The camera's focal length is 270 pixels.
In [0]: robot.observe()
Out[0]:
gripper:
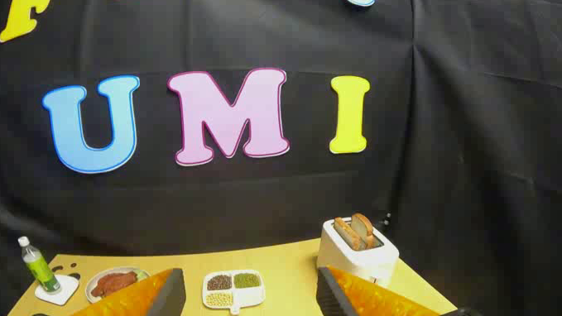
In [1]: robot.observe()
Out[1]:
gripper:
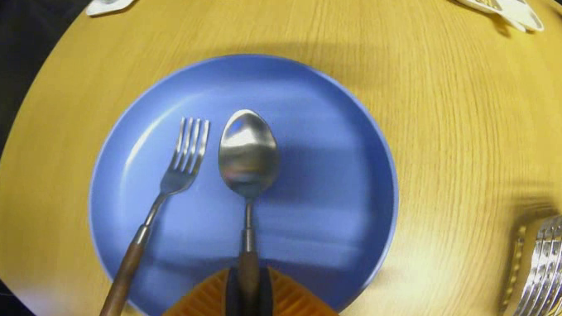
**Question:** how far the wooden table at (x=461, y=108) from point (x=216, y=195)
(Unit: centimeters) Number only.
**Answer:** 19.2

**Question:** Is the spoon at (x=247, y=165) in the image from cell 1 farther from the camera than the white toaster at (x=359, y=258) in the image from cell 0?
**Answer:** no

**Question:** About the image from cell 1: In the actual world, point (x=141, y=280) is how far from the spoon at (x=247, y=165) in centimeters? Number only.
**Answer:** 11.9

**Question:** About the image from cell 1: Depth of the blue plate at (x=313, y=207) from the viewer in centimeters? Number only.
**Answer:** 15.8

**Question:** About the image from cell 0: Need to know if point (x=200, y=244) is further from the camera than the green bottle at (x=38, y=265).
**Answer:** yes

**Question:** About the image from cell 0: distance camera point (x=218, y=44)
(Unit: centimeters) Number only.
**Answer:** 69.2

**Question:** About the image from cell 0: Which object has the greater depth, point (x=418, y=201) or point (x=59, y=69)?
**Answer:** point (x=418, y=201)

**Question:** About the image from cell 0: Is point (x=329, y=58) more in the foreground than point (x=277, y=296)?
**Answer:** no

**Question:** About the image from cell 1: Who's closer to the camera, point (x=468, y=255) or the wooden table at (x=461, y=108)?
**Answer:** point (x=468, y=255)

